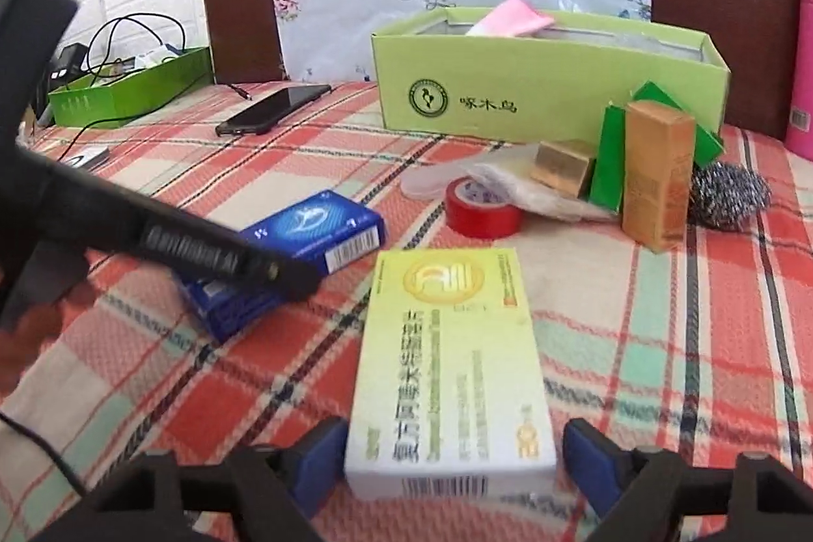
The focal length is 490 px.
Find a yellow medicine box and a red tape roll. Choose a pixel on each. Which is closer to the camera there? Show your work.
Yellow medicine box: pixel (448, 367), depth ≈ 17.0 cm
Red tape roll: pixel (483, 205), depth ≈ 26.1 cm
Comparison: 17.0 < 26.1
Closer to the camera: yellow medicine box
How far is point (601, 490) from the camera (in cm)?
10.7
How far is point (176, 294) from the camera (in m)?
0.237
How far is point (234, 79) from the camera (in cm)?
64.9
